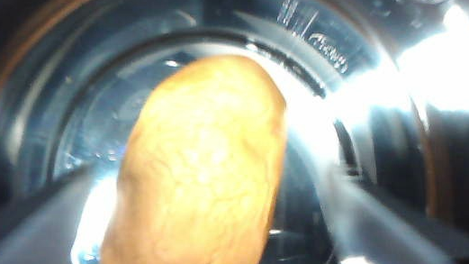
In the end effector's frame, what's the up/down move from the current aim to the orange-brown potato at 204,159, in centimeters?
Up: 1.9 cm.
